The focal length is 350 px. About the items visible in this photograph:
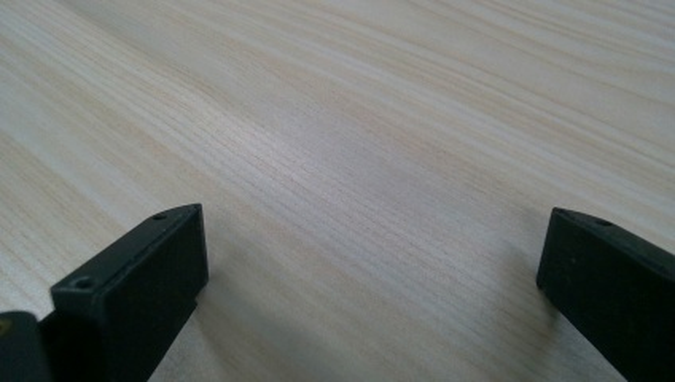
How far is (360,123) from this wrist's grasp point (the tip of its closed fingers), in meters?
0.034

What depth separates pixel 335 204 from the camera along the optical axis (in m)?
0.108

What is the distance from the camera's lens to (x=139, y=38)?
141mm

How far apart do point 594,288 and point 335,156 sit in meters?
0.077

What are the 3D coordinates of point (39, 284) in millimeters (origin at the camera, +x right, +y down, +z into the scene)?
(-83, 26, 96)

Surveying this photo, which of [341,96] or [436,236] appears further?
[341,96]

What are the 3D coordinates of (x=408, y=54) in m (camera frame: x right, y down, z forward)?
(0.029, -0.055, 0.138)

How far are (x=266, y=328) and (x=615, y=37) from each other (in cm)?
17.6

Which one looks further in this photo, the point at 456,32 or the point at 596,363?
the point at 456,32

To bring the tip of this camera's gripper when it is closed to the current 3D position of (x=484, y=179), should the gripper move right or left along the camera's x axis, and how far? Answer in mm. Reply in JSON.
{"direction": "right", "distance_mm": 39}

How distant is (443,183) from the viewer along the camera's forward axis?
111 mm

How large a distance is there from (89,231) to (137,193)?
0.056 feet

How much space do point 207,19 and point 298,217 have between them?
0.101 meters

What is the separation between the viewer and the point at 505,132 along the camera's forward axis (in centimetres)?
12.0

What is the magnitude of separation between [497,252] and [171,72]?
0.132 meters

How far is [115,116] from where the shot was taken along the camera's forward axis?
0.123 m

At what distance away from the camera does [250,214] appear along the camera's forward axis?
0.348ft

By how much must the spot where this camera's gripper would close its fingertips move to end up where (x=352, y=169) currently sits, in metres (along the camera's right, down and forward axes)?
(-0.004, -0.016, 0.001)

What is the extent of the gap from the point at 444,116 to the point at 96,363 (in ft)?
0.383

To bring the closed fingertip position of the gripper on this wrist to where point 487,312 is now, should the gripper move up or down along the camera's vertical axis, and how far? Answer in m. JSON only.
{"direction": "down", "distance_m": 0.025}

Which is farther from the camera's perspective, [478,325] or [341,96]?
[341,96]

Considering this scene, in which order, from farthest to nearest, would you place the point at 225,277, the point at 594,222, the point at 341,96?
the point at 341,96
the point at 225,277
the point at 594,222

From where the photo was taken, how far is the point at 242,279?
0.097m

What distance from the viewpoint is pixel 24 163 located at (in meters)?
0.114

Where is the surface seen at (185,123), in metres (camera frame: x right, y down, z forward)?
(-0.053, -0.024, 0.121)

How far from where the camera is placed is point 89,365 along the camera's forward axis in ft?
0.175

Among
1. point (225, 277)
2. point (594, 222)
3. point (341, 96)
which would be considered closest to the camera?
point (594, 222)
